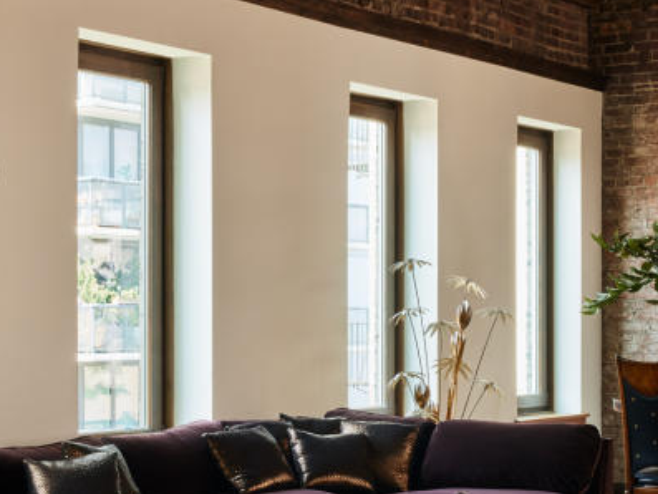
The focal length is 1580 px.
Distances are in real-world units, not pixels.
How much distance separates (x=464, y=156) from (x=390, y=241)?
751 millimetres

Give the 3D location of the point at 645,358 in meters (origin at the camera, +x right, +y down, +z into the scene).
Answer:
(2.23, 0.79, 11.04)

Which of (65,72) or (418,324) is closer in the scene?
(65,72)

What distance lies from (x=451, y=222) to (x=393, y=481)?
2.72m

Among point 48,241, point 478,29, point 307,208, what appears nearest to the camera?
point 48,241

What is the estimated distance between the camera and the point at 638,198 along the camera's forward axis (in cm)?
1110

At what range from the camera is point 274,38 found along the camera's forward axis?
327 inches

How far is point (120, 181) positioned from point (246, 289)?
0.86 meters

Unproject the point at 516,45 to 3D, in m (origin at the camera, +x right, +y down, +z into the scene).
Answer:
(1.25, -1.34, 10.53)

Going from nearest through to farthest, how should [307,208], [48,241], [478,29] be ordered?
[48,241] → [307,208] → [478,29]

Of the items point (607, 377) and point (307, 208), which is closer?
point (307, 208)

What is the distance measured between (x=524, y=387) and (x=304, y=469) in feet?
12.9

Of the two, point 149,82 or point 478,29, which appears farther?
point 478,29

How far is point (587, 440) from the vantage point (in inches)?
284

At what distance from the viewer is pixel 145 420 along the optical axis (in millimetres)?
7815

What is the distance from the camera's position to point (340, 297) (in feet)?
28.6

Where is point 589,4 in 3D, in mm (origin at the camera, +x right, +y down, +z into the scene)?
(1834, -1709, 11161)

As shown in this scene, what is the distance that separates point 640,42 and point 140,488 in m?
5.99

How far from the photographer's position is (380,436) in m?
7.45

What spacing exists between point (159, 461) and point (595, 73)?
568cm

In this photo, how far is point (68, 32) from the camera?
7099mm

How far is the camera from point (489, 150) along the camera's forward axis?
1008cm

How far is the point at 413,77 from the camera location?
30.8 ft
